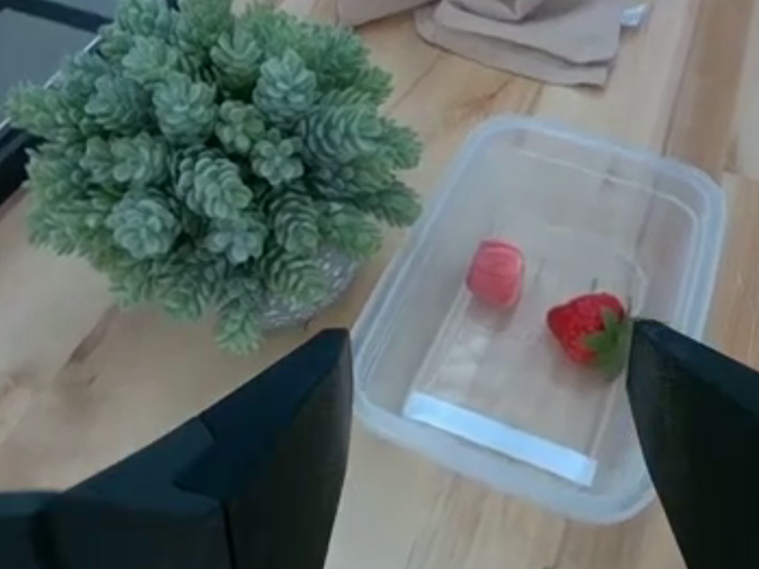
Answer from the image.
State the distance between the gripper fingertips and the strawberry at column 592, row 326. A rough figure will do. 20 centimeters
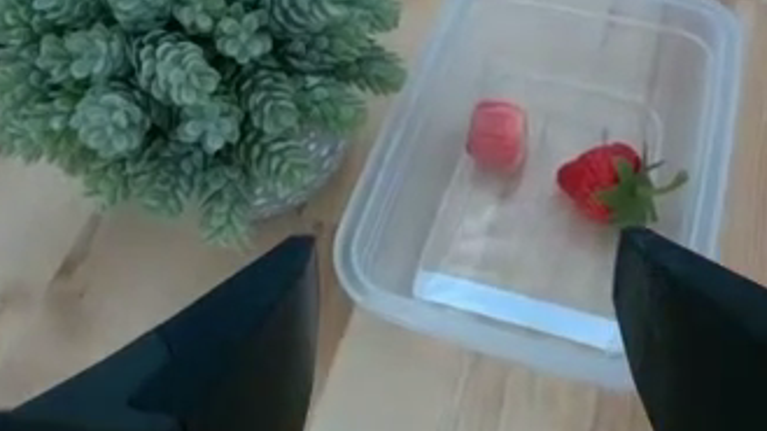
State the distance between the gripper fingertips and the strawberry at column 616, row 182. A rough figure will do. 20 centimeters
